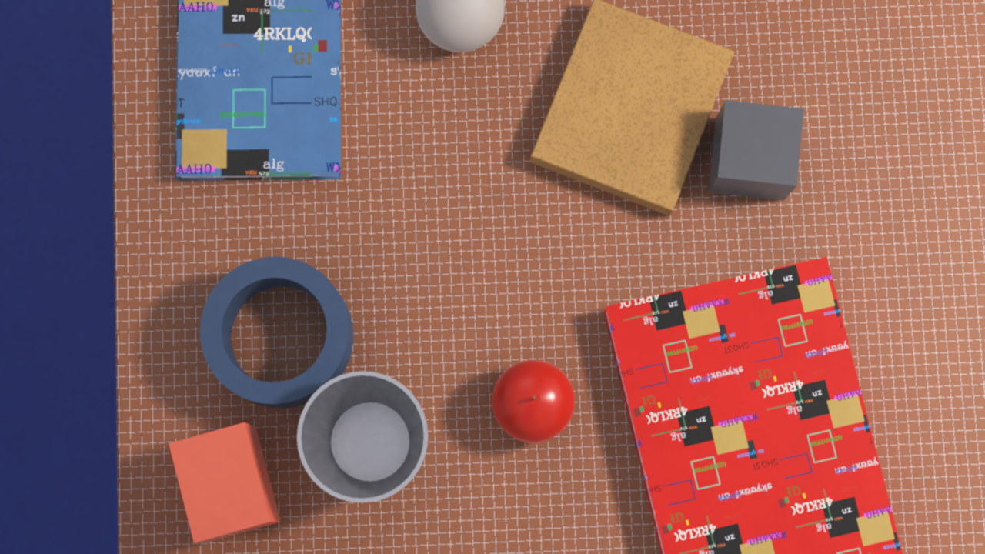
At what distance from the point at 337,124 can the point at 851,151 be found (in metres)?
0.389

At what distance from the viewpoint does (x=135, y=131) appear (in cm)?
133.4

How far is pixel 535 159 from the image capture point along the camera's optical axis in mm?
1312

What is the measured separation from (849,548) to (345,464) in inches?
14.60

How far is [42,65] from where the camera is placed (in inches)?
83.20

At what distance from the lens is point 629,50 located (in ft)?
4.323

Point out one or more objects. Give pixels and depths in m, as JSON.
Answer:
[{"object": "cup", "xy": [362, 436], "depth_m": 1.297}, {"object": "cube", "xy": [756, 150], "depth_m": 1.272}]

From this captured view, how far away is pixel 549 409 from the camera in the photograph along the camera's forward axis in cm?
125.0

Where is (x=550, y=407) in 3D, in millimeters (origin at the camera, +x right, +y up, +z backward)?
(41, -93, -1250)

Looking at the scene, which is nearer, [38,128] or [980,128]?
[980,128]

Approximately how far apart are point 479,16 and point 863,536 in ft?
1.537

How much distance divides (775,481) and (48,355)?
1.080m

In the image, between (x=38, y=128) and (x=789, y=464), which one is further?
(x=38, y=128)

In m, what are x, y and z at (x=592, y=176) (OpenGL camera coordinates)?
(0.074, 0.075, -1.304)

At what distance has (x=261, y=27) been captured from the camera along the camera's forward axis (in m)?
1.328

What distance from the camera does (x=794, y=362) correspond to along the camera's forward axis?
128.0 centimetres

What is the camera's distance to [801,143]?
1.331 meters

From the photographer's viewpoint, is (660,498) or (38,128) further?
(38,128)
